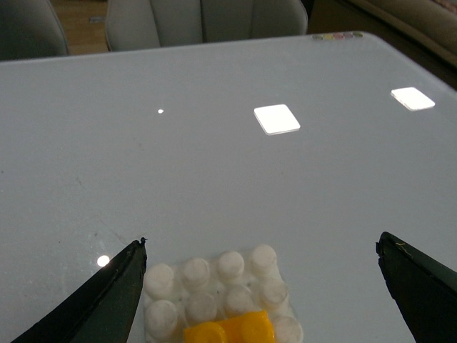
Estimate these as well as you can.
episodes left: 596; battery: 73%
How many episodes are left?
596 episodes
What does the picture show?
A gripper's dark fingers are over a grey table, on either side of a white studded piece with an orange-yellow block on it.
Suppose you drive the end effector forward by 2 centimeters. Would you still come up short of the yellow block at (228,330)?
Yes.
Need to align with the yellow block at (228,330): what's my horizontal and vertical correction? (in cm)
Just 0.8 centimeters to the left and 11.7 centimeters down.
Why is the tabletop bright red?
It isn't red; it's grey.
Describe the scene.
A smooth grey table fills most of the view, with chairs along its far side. Near the bottom, between two dark gripper fingers, a white studded brick or plate has an orange-yellow block on it. Bright white patches and small spots of light show on the tabletop.
